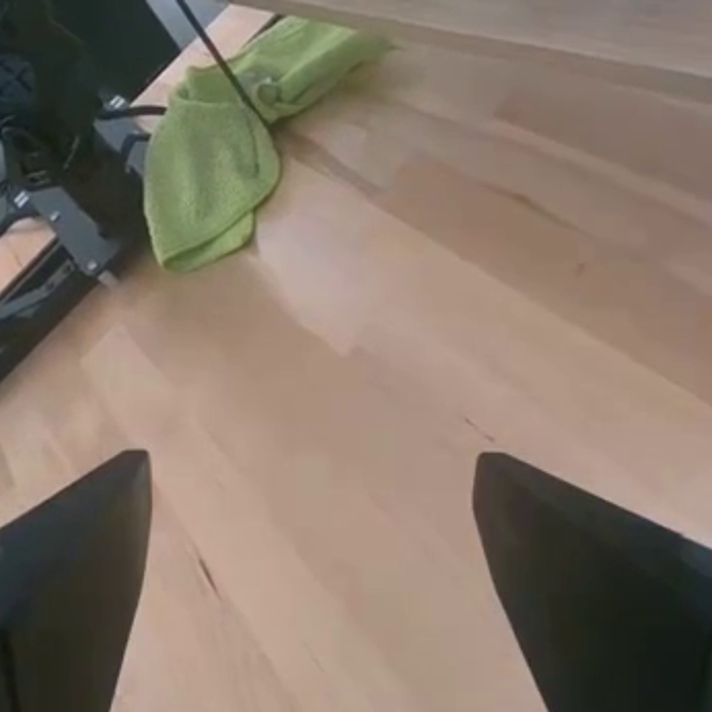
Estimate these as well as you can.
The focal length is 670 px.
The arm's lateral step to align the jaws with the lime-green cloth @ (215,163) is 51 millimeters left.
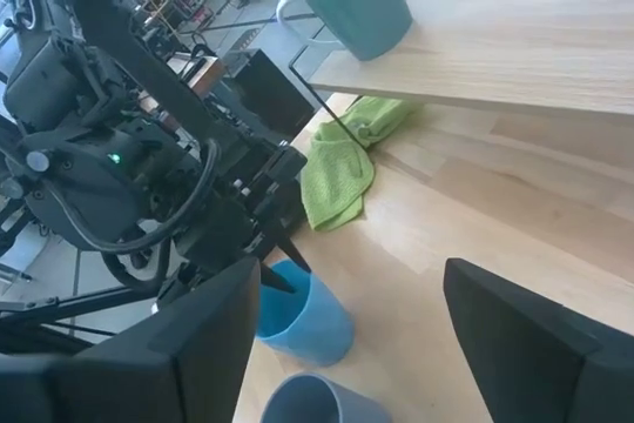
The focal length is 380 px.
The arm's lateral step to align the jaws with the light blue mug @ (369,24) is 35 millimeters right.
